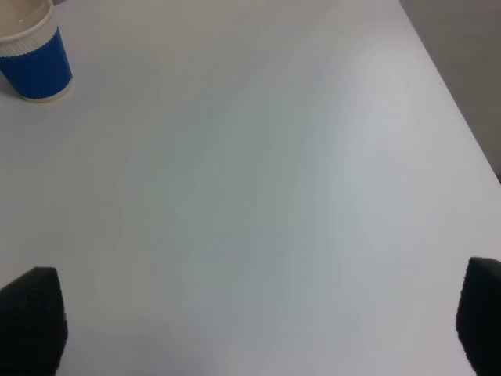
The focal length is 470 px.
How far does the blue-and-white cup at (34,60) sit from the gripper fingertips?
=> 39.8 cm
